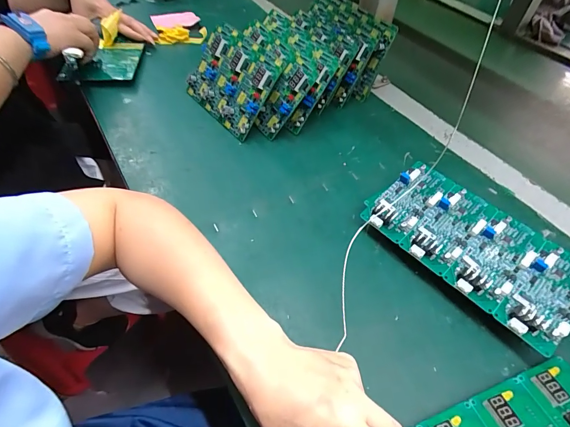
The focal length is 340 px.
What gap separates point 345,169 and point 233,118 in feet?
0.548

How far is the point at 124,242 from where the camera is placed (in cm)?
27.8

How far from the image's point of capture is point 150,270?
10.72 inches

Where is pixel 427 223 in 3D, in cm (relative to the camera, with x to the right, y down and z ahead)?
(14.8, 1.0, 34.7)

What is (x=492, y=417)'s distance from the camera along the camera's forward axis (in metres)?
0.252

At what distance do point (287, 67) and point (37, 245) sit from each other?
345mm

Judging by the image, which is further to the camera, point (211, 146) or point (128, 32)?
point (128, 32)

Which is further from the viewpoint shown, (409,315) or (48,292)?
(409,315)

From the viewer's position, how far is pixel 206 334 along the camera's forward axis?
0.809 ft

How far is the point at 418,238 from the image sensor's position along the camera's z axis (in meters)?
0.323

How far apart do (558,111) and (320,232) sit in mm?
476

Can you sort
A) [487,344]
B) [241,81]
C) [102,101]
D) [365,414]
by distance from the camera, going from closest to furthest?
[365,414] < [487,344] < [241,81] < [102,101]

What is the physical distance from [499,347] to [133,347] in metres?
0.946

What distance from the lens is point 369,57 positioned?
482 millimetres

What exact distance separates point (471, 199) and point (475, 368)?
16.7 centimetres

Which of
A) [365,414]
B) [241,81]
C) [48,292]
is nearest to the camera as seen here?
[365,414]

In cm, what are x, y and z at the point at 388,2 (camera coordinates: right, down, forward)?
(15.3, -31.1, 49.8)

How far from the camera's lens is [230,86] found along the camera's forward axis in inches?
18.20

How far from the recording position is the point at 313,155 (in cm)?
44.9

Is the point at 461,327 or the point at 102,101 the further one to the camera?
the point at 102,101

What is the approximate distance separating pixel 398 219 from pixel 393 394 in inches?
6.43

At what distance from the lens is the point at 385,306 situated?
1.045ft

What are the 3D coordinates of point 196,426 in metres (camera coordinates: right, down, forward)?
(-0.103, 0.250, 0.404)
